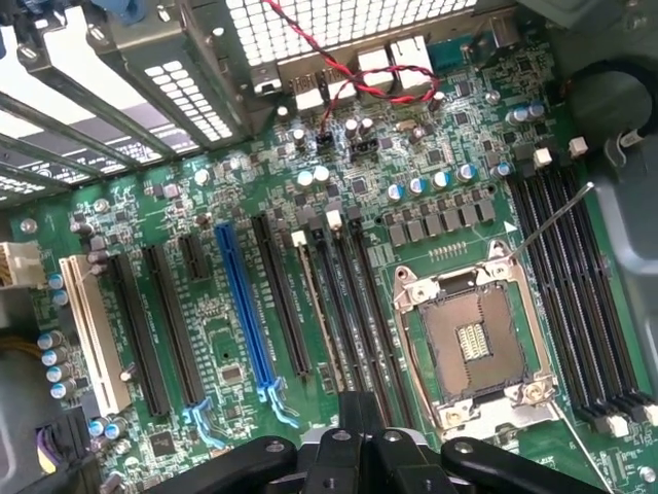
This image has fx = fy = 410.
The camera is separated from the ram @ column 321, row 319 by 22.4 cm.
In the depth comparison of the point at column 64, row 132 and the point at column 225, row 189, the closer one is the point at column 64, row 132.
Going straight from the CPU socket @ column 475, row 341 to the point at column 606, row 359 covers 7.4 cm.
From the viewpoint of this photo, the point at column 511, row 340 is 22.6 cm away.
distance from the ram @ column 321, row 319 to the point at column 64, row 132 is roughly 14.7 cm
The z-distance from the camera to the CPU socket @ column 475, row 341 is 22.8 cm.
